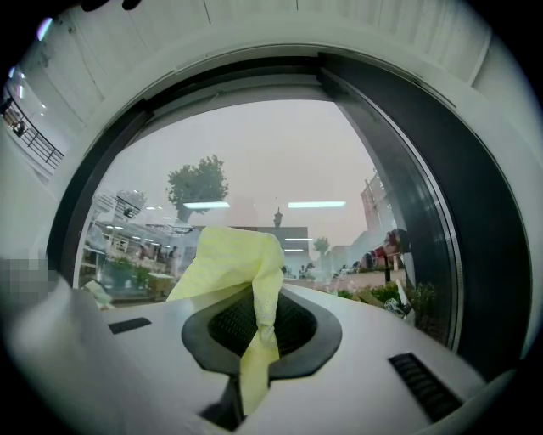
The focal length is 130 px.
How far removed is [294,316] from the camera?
0.074m
